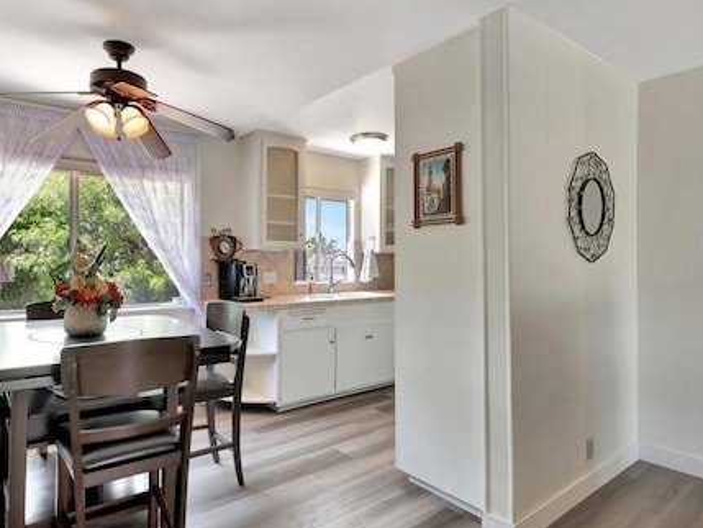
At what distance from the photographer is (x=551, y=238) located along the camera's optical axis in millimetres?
2372

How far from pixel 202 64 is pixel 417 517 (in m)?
2.68

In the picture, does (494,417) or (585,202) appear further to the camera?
(585,202)

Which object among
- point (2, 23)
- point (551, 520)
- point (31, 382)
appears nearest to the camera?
point (31, 382)

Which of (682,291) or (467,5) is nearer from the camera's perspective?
(467,5)

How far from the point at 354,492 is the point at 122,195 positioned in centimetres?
260

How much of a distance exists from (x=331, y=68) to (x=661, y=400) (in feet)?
9.39

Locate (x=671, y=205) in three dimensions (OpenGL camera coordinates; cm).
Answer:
(190, 36, -305)

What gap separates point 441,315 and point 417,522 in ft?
3.27

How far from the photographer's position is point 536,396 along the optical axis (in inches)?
89.4

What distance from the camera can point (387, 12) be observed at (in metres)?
2.08

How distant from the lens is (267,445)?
2.99 metres

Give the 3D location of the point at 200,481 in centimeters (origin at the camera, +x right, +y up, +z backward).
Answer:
(-86, -123, -246)

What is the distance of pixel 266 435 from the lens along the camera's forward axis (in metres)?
3.15

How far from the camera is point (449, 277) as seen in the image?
2.36 meters

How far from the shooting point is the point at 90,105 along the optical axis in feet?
6.37

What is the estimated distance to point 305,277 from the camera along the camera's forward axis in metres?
4.60

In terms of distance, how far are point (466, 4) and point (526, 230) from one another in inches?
41.0

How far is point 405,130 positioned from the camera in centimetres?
255

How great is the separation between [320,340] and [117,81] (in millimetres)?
2535

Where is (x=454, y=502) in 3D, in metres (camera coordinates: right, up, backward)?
(0.50, -1.21, -2.42)

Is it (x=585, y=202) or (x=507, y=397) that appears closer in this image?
(x=507, y=397)

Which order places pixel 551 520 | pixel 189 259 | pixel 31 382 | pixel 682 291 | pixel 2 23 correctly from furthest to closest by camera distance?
pixel 189 259
pixel 682 291
pixel 551 520
pixel 2 23
pixel 31 382
